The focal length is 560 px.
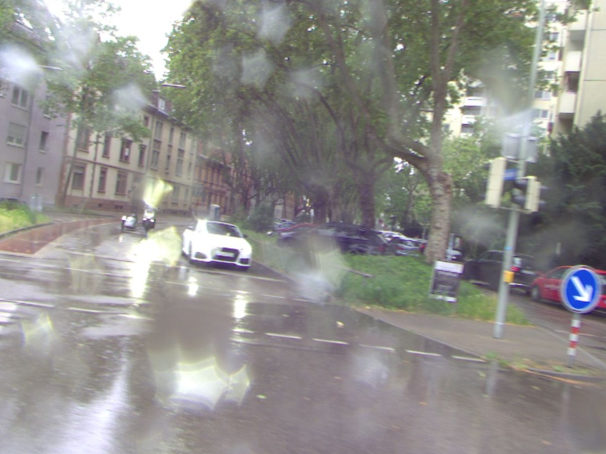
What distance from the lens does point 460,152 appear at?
68.8 meters

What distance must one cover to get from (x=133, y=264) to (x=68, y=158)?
37.7 metres

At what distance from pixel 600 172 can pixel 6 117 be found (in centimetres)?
3776

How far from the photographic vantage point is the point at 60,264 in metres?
12.1

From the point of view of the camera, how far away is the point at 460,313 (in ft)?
42.3

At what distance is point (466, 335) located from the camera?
10.5 meters

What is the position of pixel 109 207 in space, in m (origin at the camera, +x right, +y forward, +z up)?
(-19.55, 55.71, 1.83)

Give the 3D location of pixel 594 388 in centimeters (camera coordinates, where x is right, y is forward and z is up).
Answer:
(388, 776, -208)

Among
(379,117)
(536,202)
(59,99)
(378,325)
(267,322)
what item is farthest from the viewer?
(59,99)

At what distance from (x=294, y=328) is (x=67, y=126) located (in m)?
36.3

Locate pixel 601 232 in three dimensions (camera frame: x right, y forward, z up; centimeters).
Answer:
(1330, 2595, -25)

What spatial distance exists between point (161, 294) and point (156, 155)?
2277 inches

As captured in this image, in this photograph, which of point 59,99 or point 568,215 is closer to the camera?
point 568,215

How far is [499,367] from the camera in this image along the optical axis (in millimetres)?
8425

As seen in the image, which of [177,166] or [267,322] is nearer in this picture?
[267,322]

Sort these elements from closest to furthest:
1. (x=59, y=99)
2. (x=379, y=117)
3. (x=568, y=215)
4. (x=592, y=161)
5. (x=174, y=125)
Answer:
(x=379, y=117) → (x=592, y=161) → (x=568, y=215) → (x=59, y=99) → (x=174, y=125)

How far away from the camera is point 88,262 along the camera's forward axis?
13172 millimetres

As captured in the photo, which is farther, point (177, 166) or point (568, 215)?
point (177, 166)

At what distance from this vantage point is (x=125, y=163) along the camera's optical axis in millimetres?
58192

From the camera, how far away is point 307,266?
16126 millimetres

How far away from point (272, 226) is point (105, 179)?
27.5 m

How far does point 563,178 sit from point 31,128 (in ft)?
121

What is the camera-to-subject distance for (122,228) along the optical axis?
29965 millimetres
